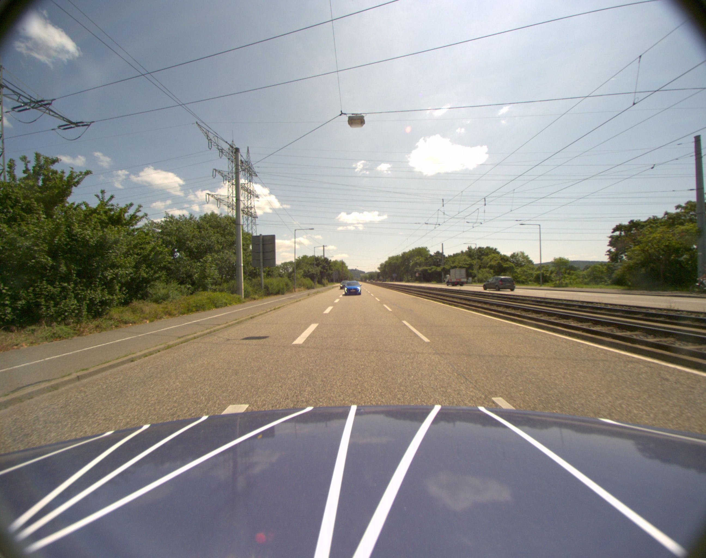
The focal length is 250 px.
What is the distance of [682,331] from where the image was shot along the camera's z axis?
6339 millimetres

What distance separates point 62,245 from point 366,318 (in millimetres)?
9979

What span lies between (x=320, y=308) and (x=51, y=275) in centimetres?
1081

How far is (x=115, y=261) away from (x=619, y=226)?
4136 centimetres

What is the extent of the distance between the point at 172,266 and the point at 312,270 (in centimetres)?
2951

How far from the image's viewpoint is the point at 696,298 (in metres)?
15.7

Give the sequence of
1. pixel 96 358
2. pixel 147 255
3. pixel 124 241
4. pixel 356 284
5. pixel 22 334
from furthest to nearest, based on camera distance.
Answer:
pixel 356 284
pixel 147 255
pixel 124 241
pixel 22 334
pixel 96 358

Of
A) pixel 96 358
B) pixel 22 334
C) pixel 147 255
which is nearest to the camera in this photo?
pixel 96 358

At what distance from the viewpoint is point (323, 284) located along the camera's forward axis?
62471 mm

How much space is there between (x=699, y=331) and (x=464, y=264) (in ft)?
167

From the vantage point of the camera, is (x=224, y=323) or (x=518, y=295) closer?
(x=224, y=323)

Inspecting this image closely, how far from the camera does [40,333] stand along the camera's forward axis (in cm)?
648

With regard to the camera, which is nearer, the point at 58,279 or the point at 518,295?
the point at 58,279

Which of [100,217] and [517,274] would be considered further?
[517,274]

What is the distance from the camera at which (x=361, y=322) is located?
9.78 meters

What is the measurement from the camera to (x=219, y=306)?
1396 centimetres

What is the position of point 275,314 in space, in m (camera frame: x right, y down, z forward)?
(-4.28, 1.75, 13.40)

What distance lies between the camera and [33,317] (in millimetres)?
6544

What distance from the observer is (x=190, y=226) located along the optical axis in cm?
2456

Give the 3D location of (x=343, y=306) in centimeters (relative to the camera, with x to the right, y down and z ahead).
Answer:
(-73, 157, 1605)

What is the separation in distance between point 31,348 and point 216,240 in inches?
938

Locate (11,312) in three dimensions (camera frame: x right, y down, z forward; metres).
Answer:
(-8.59, 0.76, 6.21)

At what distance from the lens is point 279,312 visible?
14.1 meters
